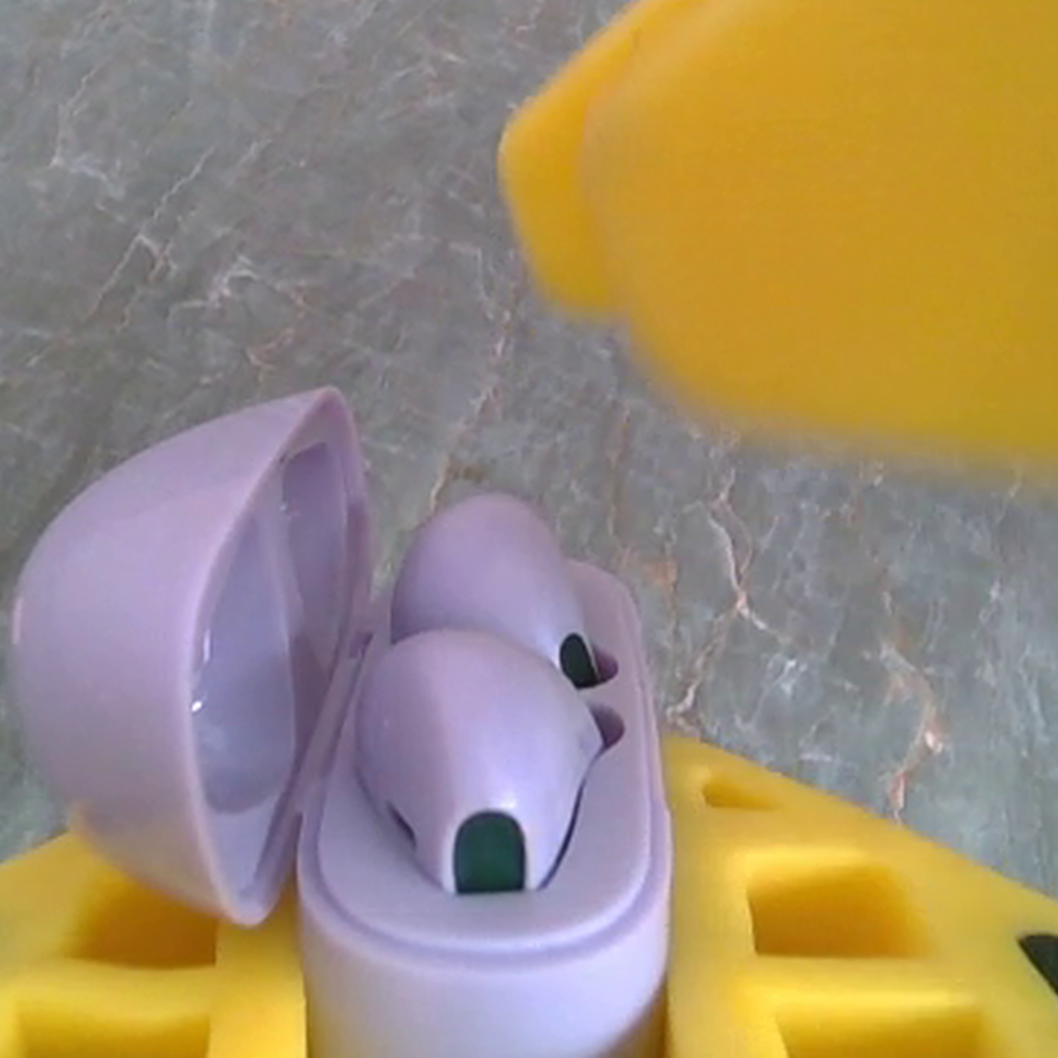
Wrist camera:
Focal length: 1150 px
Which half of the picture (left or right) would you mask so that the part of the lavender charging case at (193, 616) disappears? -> left
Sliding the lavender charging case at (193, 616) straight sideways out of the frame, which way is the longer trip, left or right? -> right
